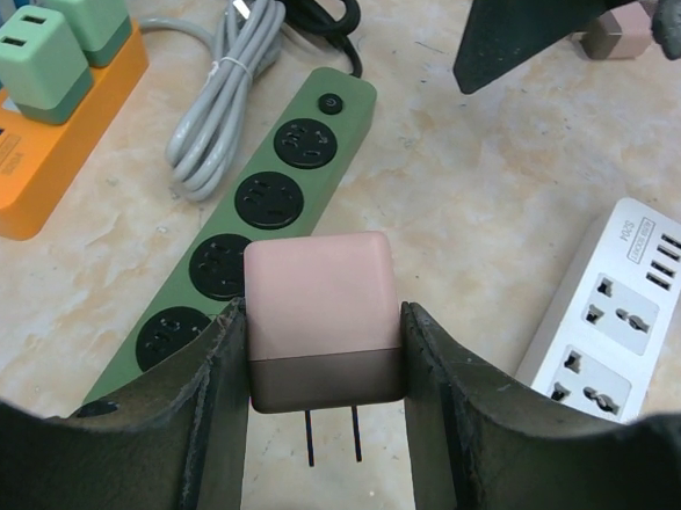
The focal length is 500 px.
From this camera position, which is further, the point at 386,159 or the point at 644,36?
the point at 644,36

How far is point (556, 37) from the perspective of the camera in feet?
0.69

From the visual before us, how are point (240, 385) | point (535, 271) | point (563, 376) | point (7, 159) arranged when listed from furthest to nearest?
point (535, 271)
point (7, 159)
point (563, 376)
point (240, 385)

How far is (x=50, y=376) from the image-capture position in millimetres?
239

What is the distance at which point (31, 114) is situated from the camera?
26.6 centimetres

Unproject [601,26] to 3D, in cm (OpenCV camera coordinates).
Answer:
(20.2, -17.7, 38.7)

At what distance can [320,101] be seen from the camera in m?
0.30

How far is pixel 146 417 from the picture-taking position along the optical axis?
6.8cm

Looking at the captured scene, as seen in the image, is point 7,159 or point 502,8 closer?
point 502,8

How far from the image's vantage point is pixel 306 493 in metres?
0.23

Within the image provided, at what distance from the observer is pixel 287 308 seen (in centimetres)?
12.8

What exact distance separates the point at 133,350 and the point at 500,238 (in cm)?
21.5

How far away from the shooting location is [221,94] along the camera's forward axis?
0.928ft

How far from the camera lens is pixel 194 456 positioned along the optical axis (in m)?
0.08

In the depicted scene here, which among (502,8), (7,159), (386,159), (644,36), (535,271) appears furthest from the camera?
(644,36)

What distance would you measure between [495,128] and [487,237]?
0.09m

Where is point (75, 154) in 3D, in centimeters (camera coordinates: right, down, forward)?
(-15.5, -5.9, 28.8)

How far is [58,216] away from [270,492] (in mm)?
191

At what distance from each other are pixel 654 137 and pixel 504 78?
116mm

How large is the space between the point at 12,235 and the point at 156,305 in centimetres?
10.3

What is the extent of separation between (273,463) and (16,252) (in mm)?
179

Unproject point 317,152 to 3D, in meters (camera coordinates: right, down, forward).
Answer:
(-0.013, -0.058, 0.284)
